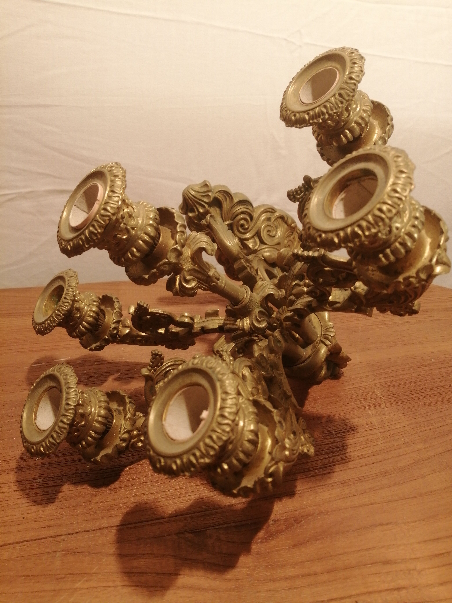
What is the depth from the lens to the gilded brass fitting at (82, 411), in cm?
27.3
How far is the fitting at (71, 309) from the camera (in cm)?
34.5
